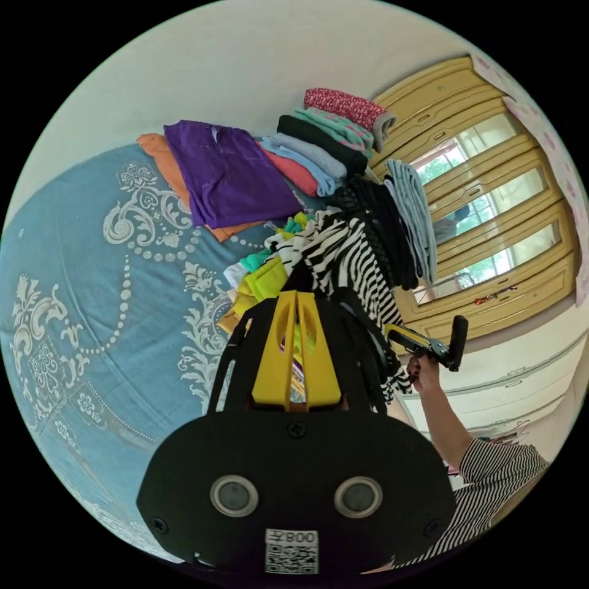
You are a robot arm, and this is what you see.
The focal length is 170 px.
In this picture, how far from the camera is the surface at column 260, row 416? It's 51 millimetres away.
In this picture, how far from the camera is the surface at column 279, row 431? It's 47 millimetres away.
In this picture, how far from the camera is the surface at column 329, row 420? It's 50 millimetres away.
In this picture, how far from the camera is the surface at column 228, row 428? It's 46 millimetres away.
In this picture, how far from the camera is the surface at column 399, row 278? It's 770 millimetres away.
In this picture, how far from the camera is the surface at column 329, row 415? It's 51 millimetres away.
